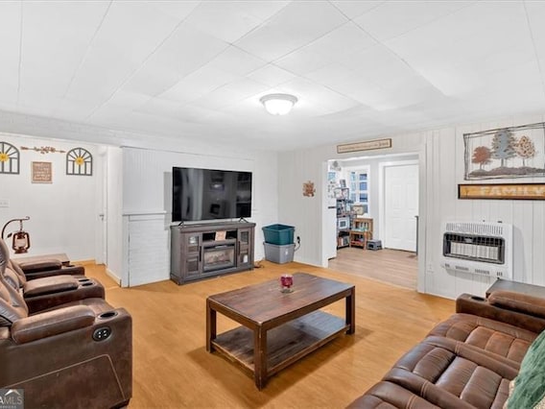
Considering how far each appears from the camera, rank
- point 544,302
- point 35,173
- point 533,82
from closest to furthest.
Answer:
1. point 544,302
2. point 533,82
3. point 35,173

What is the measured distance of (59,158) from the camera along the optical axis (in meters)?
5.32

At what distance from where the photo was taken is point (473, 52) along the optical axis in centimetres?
188

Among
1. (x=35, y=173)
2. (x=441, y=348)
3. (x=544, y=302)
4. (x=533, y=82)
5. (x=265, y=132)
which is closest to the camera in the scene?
(x=441, y=348)

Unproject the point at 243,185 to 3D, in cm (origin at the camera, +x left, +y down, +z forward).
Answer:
(55, -35, 539)

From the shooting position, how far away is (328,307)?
349 centimetres

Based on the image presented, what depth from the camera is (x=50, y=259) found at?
9.85 ft

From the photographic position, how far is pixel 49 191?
5237mm

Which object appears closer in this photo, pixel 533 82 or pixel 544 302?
pixel 544 302

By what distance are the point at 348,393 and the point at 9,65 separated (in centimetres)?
335

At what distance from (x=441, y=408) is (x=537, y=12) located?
1926mm

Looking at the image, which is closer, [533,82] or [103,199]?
[533,82]

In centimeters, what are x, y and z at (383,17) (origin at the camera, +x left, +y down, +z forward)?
(-57, -97, 151)

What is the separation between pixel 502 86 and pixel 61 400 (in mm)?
3802

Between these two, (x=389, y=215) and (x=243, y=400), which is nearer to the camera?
(x=243, y=400)

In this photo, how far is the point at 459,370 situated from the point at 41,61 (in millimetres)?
3189

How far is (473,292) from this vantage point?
369 centimetres

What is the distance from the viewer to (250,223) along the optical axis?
5376 mm

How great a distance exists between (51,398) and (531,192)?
456 centimetres

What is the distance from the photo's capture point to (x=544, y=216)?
319 cm

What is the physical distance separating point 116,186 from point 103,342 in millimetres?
3306

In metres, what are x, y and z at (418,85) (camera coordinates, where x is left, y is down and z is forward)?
(-1.22, -0.99, 2.45)

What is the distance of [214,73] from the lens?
219 cm
